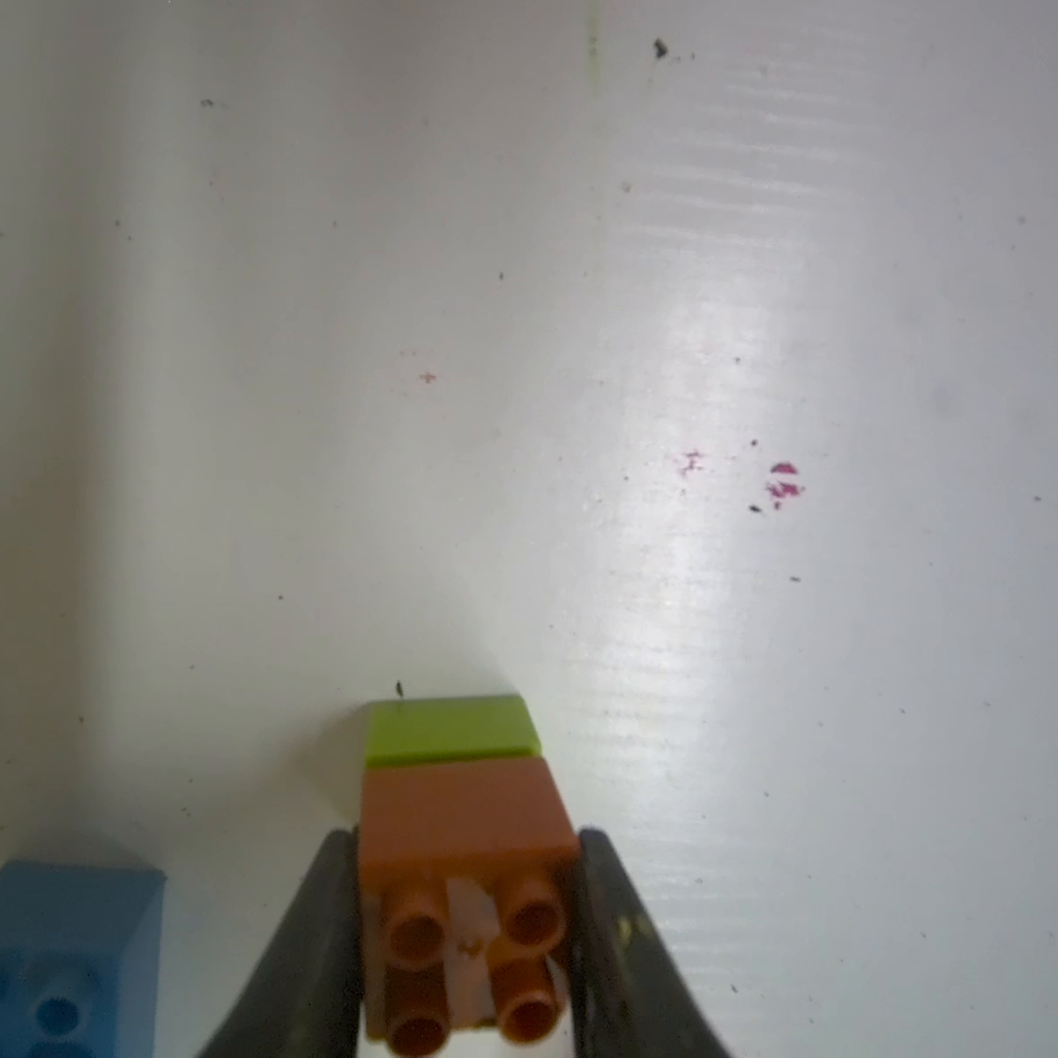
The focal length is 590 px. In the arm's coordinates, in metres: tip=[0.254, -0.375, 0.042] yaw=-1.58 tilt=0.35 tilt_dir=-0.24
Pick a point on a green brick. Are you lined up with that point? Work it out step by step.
Green brick: pixel (431, 729)
Spot straight below the gripper: (468, 860)
Offset right in the picture ≈ -0.005 m
Offset up in the picture ≈ 0.014 m
Picture right, in the arm's axes = (cos(yaw), sin(yaw)) = (cos(-1.58), sin(-1.58)) = (-0.009, -1.000)
Picture up, in the arm's axes = (-sin(yaw), cos(yaw)) = (1.000, -0.009)
Move = offset right · picture right + offset up · picture up = -0.005 · (-0.009, -1.000) + 0.014 · (1.000, -0.009) = (0.014, 0.005) m
New position = tip + move = (0.254, -0.375) + (0.014, 0.005) = (0.268, -0.370) m
Length of the move = √(0.014² + 0.005²) = 0.015 m
Lined up (within 0.02 m)? 0.015 < 0.02, so yes
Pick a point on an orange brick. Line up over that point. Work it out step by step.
Orange brick: pixel (466, 835)
Spot straight below the gripper: (468, 860)
Offset right in the picture ≈ -0.001 m
Offset up in the picture ≈ 0.012 m
Picture right, in the arm's axes = (cos(yaw), sin(yaw)) = (cos(-1.58), sin(-1.58)) = (-0.009, -1.000)
Picture up, in the arm's axes = (-sin(yaw), cos(yaw)) = (1.000, -0.009)
Move = offset right · picture right + offset up · picture up = -0.001 · (-0.009, -1.000) + 0.012 · (1.000, -0.009) = (0.012, 0.001) m
New position = tip + move = (0.254, -0.375) + (0.012, 0.001) = (0.266, -0.374) m
Length of the move = √(0.012² + 0.001²) = 0.012 m
Lined up before the move (within 0.02 m)? 0.012 < 0.02, so yes
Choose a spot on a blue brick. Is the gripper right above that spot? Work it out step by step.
Blue brick: pixel (49, 945)
Spot straight below the gripper: (468, 860)
Offset right in the picture ≈ -0.073 m
Offset up in the picture ≈ -0.018 m
Picture right, in the arm's axes = (cos(yaw), sin(yaw)) = (cos(-1.58), sin(-1.58)) = (-0.009, -1.000)
Picture up, in the arm's axes = (-sin(yaw), cos(yaw)) = (1.000, -0.009)
Move = offset right · picture right + offset up · picture up = -0.073 · (-0.009, -1.000) + (-0.018) · (1.000, -0.009) = (-0.017, 0.073) m
New position = tip + move = (0.254, -0.375) + (-0.017, 0.073) = (0.237, -0.302) m
Length of the move = √((-0.017)² + 0.073²) = 0.075 m
Lined up (within 0.02 m)? 0.075 ≥ 0.02, so no
